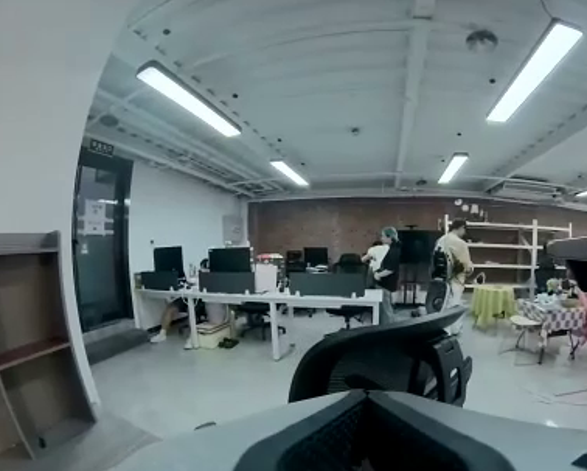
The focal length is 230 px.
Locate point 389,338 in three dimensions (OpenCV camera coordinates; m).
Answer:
(0.111, 0.123, 0.247)

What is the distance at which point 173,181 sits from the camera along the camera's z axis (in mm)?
4252

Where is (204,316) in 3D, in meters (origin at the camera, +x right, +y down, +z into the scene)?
(-1.364, 1.145, 3.425)

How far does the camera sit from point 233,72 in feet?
6.911

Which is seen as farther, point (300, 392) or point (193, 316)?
point (193, 316)

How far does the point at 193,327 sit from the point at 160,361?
1.982 ft

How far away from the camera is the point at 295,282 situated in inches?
97.37

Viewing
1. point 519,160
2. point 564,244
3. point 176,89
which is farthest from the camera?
point 519,160

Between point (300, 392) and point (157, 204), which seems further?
point (157, 204)

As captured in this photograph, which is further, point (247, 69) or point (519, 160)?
point (519, 160)

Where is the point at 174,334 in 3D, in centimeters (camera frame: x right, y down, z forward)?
(-194.6, 147.6, 352.6)

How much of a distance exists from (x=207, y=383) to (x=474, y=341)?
332.9cm

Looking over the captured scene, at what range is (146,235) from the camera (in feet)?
12.285

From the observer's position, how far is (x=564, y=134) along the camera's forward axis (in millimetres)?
1609

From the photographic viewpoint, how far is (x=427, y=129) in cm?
268.2

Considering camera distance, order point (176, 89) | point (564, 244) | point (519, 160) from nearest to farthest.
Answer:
point (564, 244) → point (176, 89) → point (519, 160)

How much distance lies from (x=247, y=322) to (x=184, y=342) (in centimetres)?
113.1

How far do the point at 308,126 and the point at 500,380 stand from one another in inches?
146.99

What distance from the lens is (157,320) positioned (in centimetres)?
365.6

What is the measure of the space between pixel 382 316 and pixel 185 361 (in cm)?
254.9

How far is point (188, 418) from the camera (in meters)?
1.580

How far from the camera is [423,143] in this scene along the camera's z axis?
10.078ft

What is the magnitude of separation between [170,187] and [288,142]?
220.6cm
